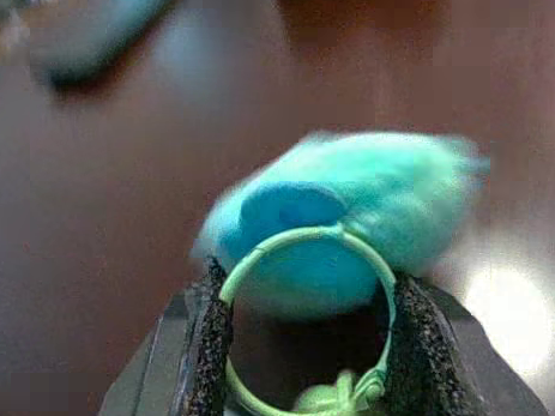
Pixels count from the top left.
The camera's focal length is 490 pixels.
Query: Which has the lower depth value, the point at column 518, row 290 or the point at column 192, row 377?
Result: the point at column 192, row 377
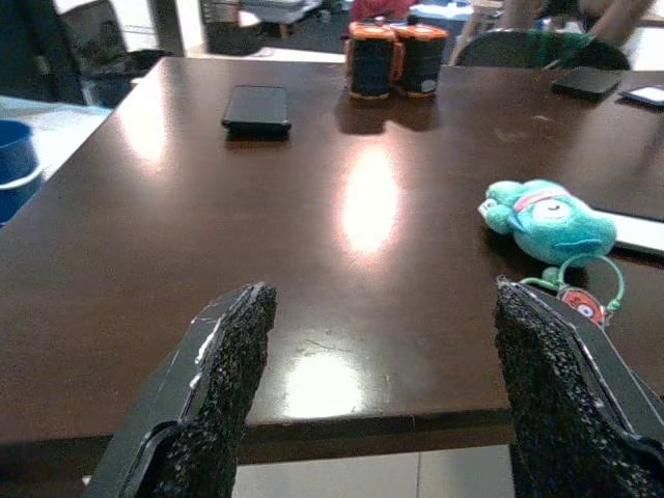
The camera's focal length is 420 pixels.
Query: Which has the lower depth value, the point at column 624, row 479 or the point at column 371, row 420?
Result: the point at column 624, row 479
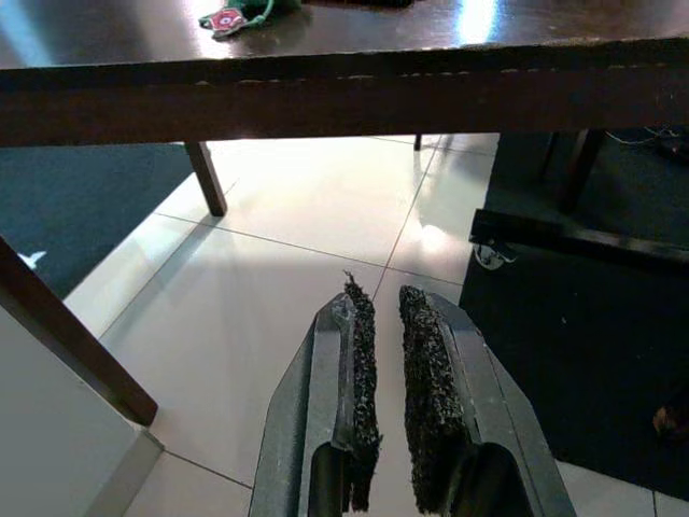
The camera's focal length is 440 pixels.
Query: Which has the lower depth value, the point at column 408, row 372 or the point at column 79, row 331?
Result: the point at column 408, row 372
